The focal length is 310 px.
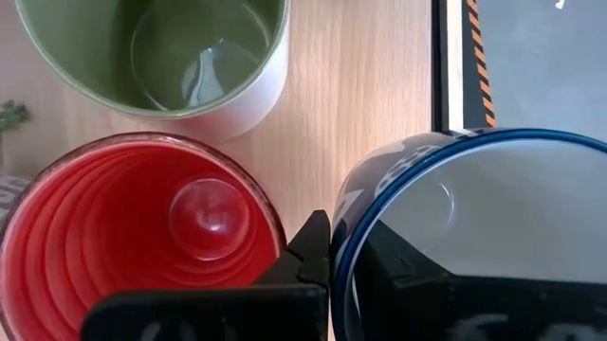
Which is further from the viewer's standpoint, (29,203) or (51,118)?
(51,118)

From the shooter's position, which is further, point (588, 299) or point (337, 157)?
point (337, 157)

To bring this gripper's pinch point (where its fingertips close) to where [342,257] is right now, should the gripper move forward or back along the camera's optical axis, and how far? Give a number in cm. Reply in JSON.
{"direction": "back", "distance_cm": 3.3}

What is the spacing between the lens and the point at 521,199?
116 mm

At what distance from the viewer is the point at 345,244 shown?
0.077 m

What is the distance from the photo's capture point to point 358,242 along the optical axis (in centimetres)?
7.7

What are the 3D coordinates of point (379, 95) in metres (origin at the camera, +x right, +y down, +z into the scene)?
(0.054, -0.058, 0.235)

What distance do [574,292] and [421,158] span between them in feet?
0.150

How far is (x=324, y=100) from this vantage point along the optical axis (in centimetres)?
23.3

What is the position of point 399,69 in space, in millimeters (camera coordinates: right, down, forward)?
(70, -79, 237)

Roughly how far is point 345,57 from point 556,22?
1.497 meters

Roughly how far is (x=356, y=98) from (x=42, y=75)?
0.767 ft

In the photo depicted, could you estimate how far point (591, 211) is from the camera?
4.15 inches

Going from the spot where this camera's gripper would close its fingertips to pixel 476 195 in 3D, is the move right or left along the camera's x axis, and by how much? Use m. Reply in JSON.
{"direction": "right", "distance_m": 0.057}

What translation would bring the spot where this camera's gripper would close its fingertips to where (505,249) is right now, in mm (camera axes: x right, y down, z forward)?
(68, 13, 13)

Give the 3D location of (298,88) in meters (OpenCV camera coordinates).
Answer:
(-0.008, -0.062, 0.231)

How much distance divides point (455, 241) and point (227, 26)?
192 mm

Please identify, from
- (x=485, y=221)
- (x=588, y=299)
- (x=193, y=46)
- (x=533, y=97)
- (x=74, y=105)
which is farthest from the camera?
(x=533, y=97)

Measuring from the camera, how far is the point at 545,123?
4.039 ft

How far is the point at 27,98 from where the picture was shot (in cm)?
22.4

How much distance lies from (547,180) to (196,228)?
0.590ft

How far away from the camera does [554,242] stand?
0.374ft

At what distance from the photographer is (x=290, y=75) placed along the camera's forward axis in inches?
9.03

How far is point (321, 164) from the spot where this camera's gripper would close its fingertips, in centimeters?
12.5

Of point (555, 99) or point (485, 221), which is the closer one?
point (485, 221)

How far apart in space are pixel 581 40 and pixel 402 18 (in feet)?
4.979

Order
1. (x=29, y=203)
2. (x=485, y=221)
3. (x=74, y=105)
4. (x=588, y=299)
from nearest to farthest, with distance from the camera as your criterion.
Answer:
(x=588, y=299) < (x=29, y=203) < (x=485, y=221) < (x=74, y=105)
